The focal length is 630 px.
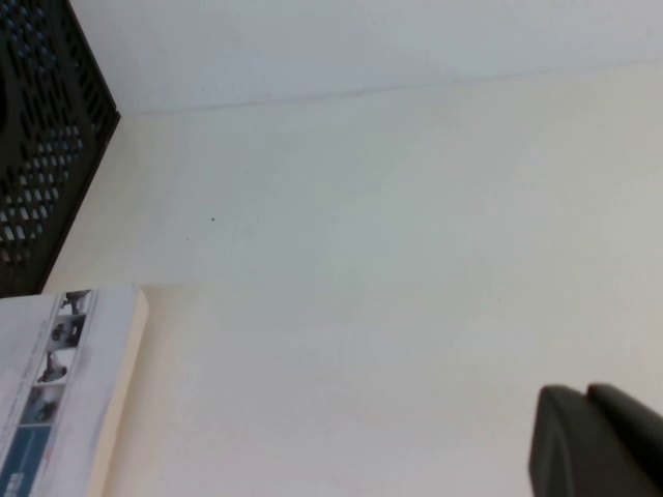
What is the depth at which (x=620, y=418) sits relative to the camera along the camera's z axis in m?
0.10

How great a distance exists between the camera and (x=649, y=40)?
56.8cm

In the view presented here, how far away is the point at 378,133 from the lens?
0.57m

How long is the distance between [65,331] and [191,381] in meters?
0.09

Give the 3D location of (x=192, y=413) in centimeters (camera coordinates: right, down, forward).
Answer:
(-8.5, 9.4, 39.3)

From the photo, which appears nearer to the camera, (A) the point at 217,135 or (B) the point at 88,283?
(B) the point at 88,283

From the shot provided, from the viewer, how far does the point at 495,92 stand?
1.917 ft

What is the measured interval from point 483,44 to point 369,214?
0.21 metres

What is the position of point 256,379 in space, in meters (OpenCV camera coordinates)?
(-0.047, 0.075, 0.404)

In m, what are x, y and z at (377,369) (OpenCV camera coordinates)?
(0.031, 0.068, 0.398)

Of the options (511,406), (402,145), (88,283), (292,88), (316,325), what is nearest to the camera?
(511,406)

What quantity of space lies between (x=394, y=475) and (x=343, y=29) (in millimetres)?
396

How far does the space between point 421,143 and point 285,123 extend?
0.435 ft

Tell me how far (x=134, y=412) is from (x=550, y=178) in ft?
1.15

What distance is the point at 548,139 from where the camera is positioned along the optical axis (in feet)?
1.74

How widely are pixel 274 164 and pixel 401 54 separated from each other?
160 millimetres

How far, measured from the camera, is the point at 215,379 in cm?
40.8

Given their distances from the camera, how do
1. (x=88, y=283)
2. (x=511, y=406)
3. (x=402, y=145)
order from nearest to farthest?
(x=511, y=406)
(x=88, y=283)
(x=402, y=145)

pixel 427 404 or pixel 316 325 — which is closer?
pixel 427 404

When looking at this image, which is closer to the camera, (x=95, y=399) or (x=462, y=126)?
(x=95, y=399)

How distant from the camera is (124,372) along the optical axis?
38.9 centimetres

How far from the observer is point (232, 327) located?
43.5cm

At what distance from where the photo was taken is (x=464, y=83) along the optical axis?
60.1 centimetres
